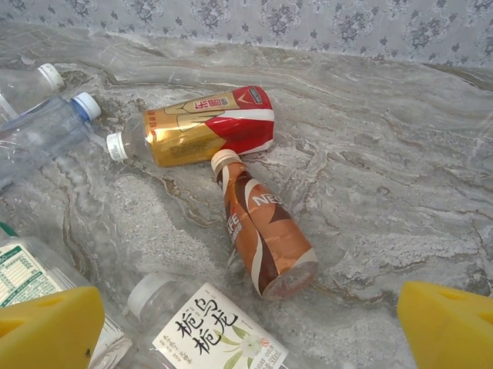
What's the straight-line gap from fingertip to the brown bottle @ (266, 238)? Answer in metres. 0.151 meters
How far do the fingertips need to slide left or right to match up with the gold-and-red bottle @ (204, 127)? Answer in metres. left 0.045 meters
Should you shift left or right to be lined up with the bluish bottle @ (43, 127)? left
